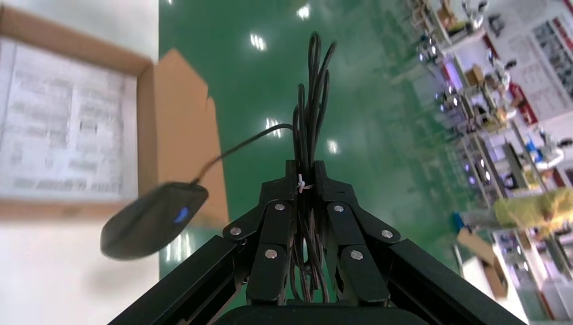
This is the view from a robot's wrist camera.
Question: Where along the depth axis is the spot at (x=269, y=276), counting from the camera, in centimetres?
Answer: 8.2 centimetres.

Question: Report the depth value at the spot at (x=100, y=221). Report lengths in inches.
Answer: 13.9 inches.

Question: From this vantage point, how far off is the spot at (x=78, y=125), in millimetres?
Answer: 373 millimetres.

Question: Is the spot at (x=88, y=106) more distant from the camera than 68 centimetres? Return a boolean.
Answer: False

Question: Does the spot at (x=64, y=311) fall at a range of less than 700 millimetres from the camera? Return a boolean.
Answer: True

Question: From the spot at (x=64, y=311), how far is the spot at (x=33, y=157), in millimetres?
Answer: 174 millimetres.

